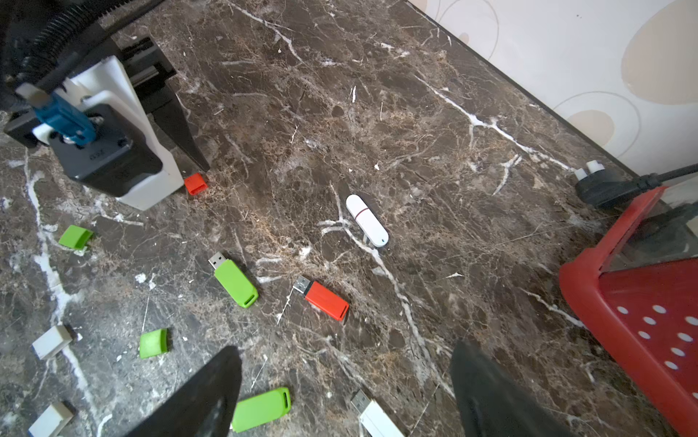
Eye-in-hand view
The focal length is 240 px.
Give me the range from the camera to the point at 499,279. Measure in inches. 9.8 inches
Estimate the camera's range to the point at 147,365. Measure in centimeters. 20.0 centimeters
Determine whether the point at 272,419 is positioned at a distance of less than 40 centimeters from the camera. yes
